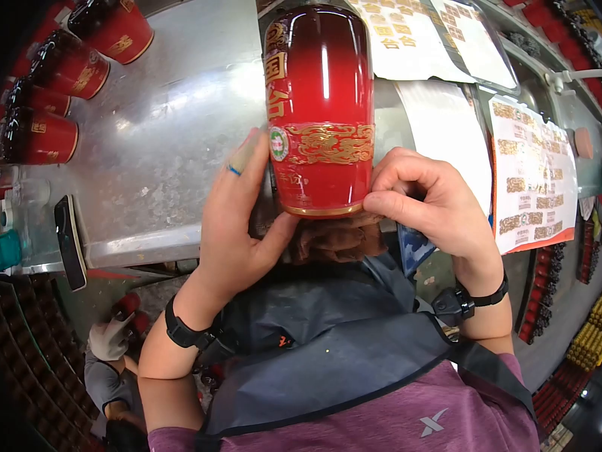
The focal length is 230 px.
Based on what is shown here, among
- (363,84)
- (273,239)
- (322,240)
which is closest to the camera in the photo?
(363,84)

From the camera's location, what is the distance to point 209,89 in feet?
0.778

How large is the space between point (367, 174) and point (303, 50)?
0.353ft

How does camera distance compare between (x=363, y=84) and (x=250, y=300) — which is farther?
(x=250, y=300)

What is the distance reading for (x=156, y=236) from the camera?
0.255 m

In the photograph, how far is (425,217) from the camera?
0.162 metres

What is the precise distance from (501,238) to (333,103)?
0.358 metres

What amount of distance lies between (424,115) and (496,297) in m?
0.249

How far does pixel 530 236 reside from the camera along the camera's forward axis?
0.960 feet

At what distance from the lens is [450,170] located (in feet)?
0.496

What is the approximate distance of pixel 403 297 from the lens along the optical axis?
0.339 m

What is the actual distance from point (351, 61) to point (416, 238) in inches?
6.18

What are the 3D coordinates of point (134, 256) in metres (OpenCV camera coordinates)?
(-0.231, 0.040, 0.256)

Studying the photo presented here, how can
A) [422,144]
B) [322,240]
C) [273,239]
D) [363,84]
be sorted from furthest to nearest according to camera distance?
[422,144]
[322,240]
[273,239]
[363,84]

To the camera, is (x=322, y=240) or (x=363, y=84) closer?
(x=363, y=84)

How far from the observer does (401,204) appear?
16.7cm

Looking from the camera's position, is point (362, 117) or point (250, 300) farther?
point (250, 300)

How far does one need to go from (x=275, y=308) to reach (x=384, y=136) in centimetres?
24.7

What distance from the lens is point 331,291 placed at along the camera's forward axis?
0.276 meters

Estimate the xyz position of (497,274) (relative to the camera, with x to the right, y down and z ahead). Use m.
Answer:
(0.194, 0.048, 0.166)

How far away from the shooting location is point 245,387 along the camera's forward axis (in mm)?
173

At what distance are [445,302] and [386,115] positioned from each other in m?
0.234

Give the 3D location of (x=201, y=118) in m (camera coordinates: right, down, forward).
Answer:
(-0.122, -0.128, 0.240)
